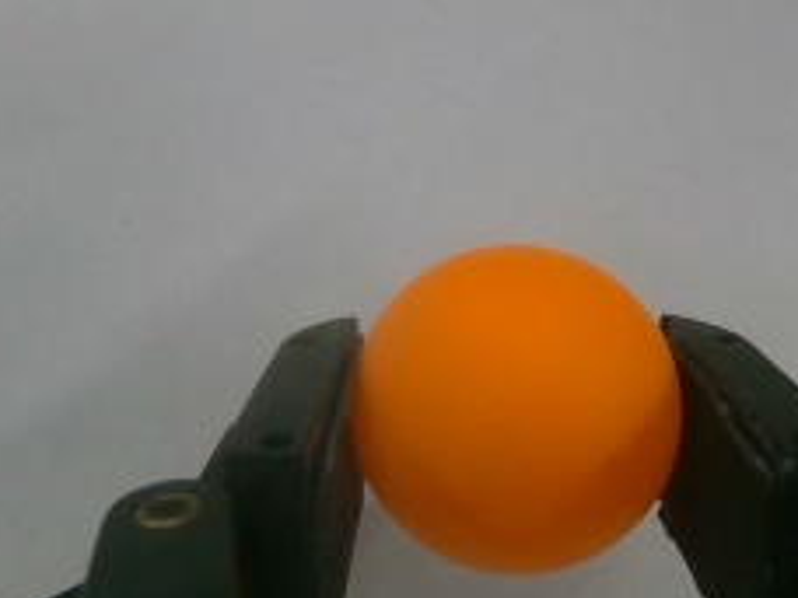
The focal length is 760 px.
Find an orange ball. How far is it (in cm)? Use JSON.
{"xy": [519, 389], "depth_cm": 6.8}
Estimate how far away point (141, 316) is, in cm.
14.5
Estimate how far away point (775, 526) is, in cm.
7.0
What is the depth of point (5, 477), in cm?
12.7
